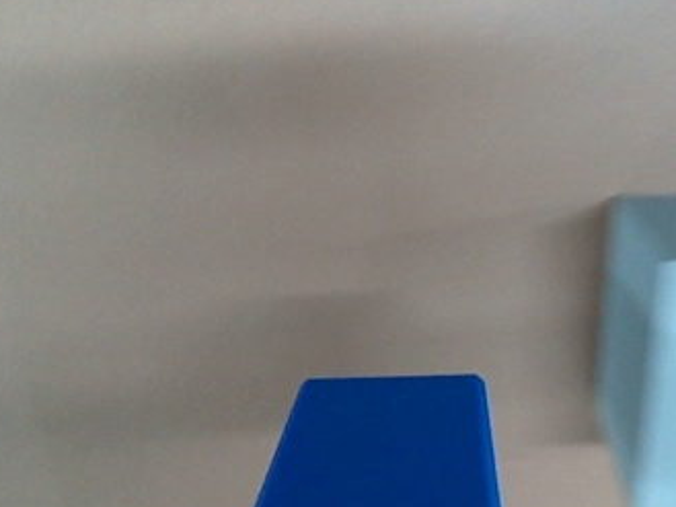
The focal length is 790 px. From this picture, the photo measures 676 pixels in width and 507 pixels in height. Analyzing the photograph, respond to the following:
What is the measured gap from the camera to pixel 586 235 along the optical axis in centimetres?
28.8

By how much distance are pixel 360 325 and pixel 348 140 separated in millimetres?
72

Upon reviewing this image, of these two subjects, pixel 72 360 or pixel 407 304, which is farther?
pixel 72 360

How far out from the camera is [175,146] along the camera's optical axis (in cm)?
30.3

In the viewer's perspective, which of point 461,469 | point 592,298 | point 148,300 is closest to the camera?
point 461,469

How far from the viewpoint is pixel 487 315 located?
0.303 meters

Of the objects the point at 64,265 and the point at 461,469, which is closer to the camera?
the point at 461,469

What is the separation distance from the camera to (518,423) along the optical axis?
1.030ft

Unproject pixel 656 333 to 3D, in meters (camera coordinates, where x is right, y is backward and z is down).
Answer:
(0.091, -0.216, 0.023)

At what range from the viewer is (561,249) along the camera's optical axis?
291 millimetres

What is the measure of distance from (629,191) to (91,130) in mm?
197

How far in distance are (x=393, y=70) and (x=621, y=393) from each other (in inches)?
5.39

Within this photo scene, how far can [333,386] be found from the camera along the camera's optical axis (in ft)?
0.623

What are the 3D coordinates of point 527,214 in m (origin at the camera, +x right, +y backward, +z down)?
(0.070, -0.290, -0.014)

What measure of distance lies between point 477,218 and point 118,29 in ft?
0.466

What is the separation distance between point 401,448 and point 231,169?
0.170m

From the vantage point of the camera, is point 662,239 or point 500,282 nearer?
point 662,239

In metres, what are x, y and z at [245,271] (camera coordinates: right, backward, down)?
(-0.035, -0.313, 0.008)

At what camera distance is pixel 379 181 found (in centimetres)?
29.5

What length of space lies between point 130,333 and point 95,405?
1.50 inches

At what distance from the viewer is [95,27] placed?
0.294 m

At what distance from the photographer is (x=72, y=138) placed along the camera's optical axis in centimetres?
30.8

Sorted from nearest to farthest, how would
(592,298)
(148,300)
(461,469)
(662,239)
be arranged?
(461,469), (662,239), (592,298), (148,300)
